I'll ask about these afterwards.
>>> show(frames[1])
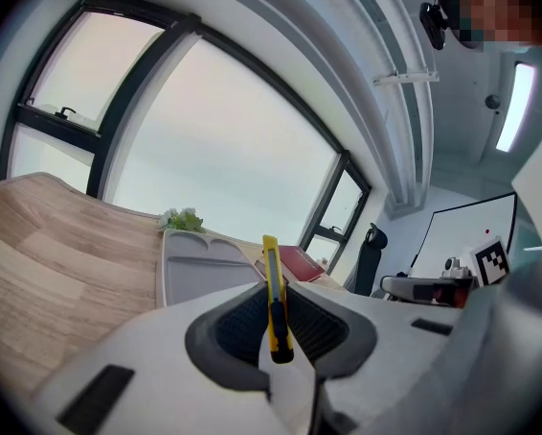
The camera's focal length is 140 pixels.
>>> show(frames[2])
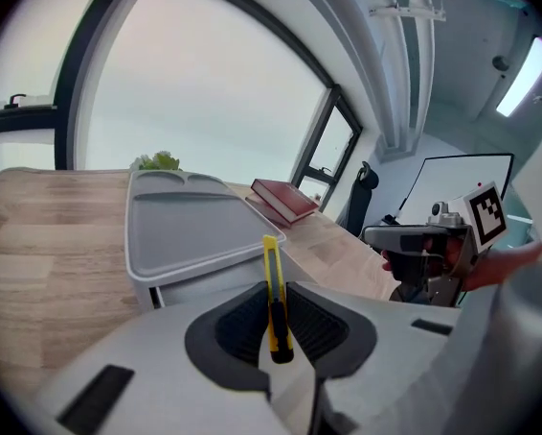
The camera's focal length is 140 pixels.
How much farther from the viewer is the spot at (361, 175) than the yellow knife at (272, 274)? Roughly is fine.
approx. 831 mm
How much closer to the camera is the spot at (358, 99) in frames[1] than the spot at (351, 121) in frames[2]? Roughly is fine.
588 mm
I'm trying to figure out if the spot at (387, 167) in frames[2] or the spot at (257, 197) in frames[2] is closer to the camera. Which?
the spot at (257, 197) in frames[2]
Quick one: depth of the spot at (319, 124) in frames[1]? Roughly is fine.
approx. 1046 mm
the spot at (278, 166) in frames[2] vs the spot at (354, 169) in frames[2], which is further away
the spot at (354, 169) in frames[2]
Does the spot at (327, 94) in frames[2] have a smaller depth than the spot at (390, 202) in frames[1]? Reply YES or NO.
YES
